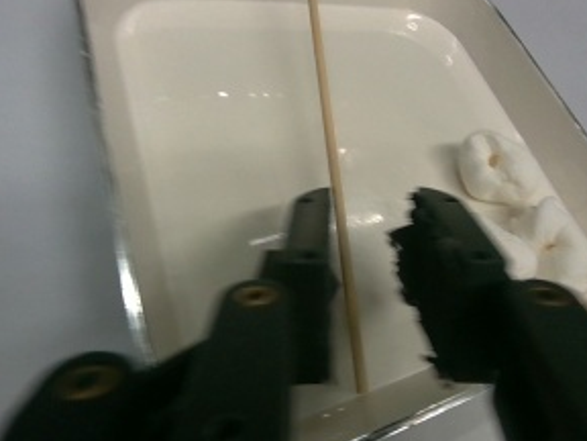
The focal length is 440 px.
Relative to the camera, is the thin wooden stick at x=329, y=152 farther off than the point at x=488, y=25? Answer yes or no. No
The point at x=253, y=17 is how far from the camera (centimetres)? 15.3 centimetres
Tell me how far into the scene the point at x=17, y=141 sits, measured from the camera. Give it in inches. 4.5 inches
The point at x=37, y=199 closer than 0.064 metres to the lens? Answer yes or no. No
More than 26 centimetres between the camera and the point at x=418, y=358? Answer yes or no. No
